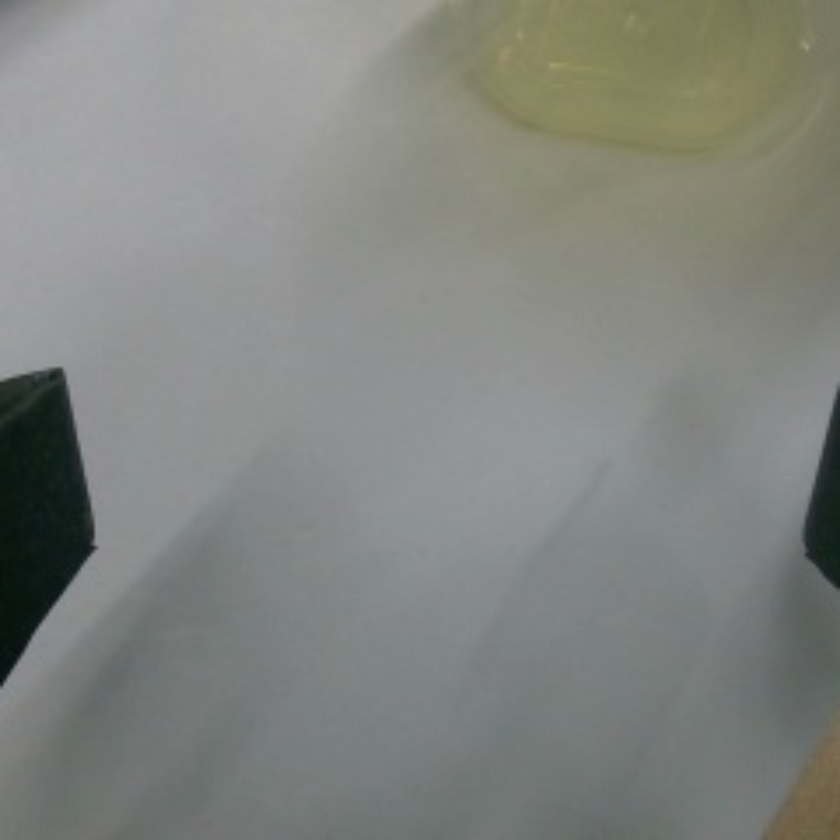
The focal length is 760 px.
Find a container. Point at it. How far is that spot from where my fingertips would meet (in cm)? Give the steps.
Where the fingertips would meet: pixel (463, 434), depth ≈ 11.2 cm
Container: pixel (642, 71), depth ≈ 15.7 cm
Ahead = object depth - fingertip depth = 15.7 - 11.2 = 4.5 cm
Right of the fingertips ≈ 4.1 cm
Down from the fingertips ≈ -7.4 cm
Straight-line distance = sqrt(ahead^2 + right^2 + down^2) = sqrt(4.5^2 + 4.1^2 + (-7.4)^2) = 9.6 cm
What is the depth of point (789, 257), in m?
0.14
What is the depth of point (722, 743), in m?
0.10
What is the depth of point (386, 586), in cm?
11.4
